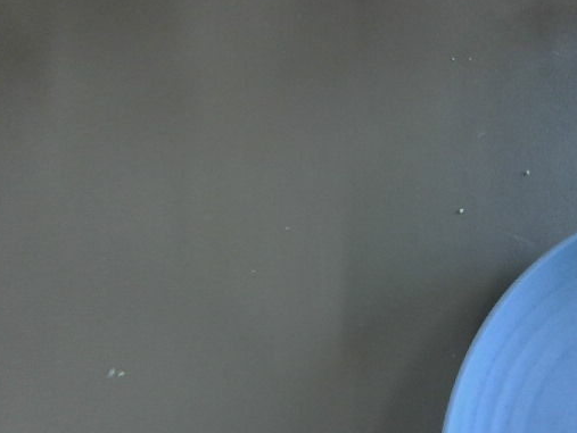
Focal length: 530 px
Q1. Guess how far the spot at (326,135) is from the lens.
A1. The spot at (326,135) sits about 24 centimetres away.

Q2. At what distance from the camera does the spot at (414,413) appear?
A2. 22 centimetres or so.

Q3. quick q: the spot at (116,358) under 10 centimetres from the cam?
A3. No

